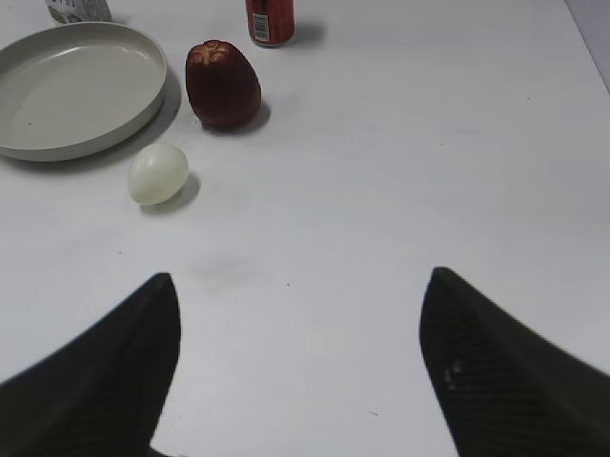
### Could you estimate how far the fruit at column 221, row 85 is from the fingertips of the gripper?
It measures 31.1 cm.

